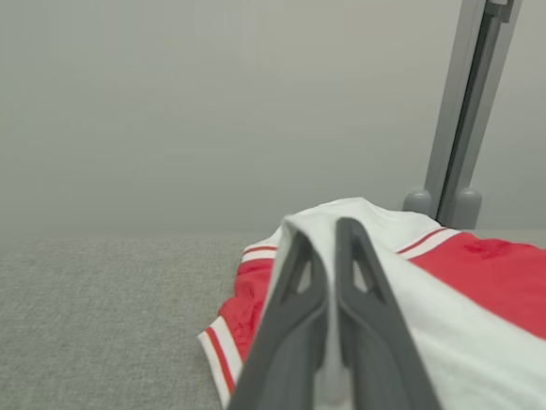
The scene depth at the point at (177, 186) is 62 centimetres.
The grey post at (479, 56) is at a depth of 54 centimetres.
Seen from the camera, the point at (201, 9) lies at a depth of 50 centimetres.
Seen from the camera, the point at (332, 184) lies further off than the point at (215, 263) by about 30 centimetres.
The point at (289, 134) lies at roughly 58 centimetres from the camera.
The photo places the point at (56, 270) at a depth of 31 centimetres.
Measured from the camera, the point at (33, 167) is 60 centimetres away.
